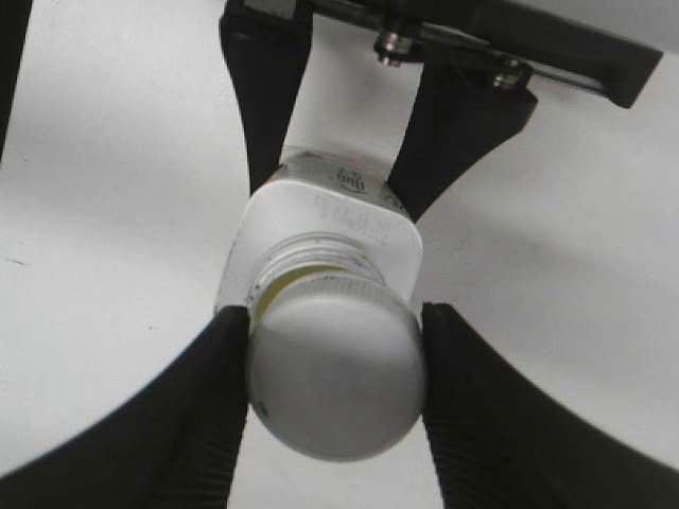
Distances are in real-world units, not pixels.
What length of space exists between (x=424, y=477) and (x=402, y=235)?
18.4cm

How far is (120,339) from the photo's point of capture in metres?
0.256

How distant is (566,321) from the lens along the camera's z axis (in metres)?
0.269

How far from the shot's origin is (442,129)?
161mm

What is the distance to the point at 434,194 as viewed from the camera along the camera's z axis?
175 mm

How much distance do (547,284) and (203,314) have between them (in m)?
0.173

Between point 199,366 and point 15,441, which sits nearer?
point 199,366

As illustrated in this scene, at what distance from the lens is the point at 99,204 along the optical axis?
24.2 centimetres

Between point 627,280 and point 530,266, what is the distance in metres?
0.051

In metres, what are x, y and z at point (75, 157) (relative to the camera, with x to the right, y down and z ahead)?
(-0.120, -0.035, 0.237)

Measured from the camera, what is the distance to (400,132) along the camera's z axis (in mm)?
244

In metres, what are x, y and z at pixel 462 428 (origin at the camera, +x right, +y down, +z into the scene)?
(0.021, 0.033, 0.089)

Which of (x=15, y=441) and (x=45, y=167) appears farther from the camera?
(x=15, y=441)

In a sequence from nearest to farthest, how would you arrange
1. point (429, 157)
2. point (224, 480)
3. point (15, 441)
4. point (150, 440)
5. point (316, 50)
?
1. point (150, 440)
2. point (224, 480)
3. point (429, 157)
4. point (316, 50)
5. point (15, 441)

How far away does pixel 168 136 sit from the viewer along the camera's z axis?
237 millimetres

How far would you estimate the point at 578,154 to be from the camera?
0.251m

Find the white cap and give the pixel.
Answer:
[334,387]

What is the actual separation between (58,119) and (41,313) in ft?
0.303
